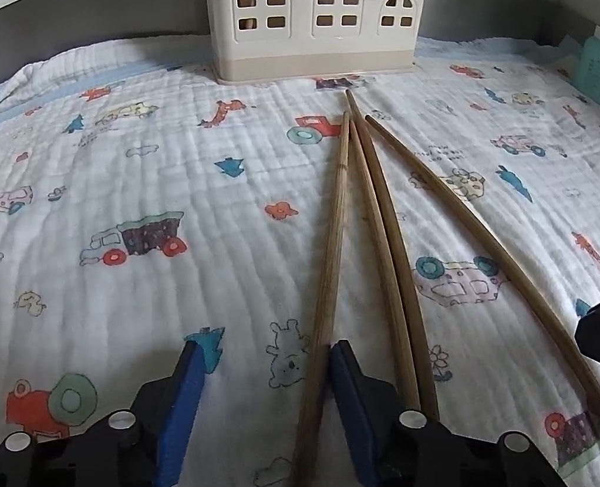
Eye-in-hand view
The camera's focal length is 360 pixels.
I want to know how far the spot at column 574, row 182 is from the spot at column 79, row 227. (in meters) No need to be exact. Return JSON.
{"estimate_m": 0.33}
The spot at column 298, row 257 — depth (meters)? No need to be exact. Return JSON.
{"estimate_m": 0.16}
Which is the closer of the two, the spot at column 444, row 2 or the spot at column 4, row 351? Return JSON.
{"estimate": "spot at column 4, row 351"}
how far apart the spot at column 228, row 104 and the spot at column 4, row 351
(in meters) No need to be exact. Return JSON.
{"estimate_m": 0.21}
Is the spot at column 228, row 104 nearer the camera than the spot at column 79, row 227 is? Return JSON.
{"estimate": false}
